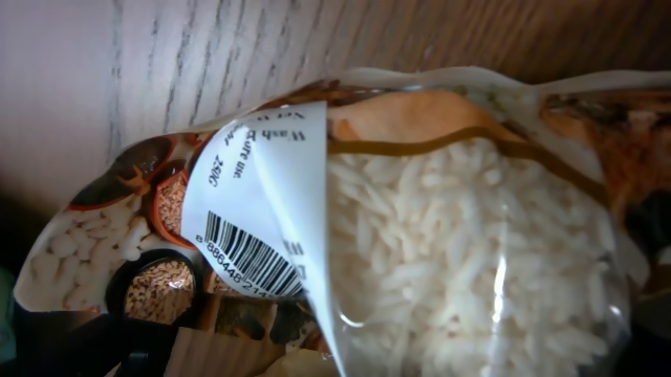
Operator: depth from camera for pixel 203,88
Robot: 93 mm
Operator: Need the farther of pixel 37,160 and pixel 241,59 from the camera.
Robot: Pixel 37,160
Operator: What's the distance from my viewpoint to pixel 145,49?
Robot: 92 mm
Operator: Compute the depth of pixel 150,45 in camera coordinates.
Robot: 92 mm
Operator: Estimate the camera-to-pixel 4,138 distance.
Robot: 109 mm
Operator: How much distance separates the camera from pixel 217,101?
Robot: 94 mm
